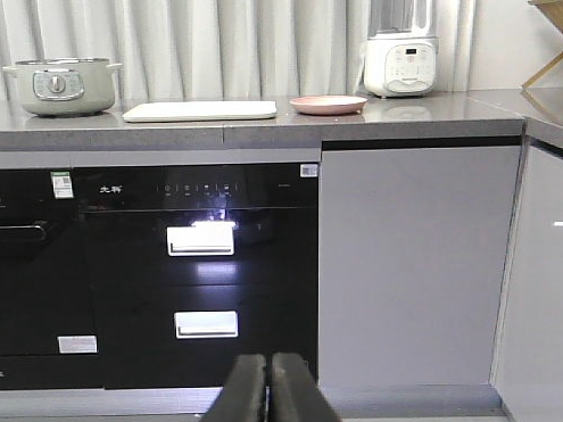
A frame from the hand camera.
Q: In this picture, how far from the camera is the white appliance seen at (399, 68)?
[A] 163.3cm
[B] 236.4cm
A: [A]
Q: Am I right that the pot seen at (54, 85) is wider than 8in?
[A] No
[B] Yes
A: [A]
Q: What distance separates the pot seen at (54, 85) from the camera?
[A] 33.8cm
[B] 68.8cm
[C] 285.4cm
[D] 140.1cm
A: [D]
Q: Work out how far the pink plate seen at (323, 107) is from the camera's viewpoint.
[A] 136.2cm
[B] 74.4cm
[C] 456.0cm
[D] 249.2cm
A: [A]
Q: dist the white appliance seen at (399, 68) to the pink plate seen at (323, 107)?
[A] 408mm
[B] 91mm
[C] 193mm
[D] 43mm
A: [A]
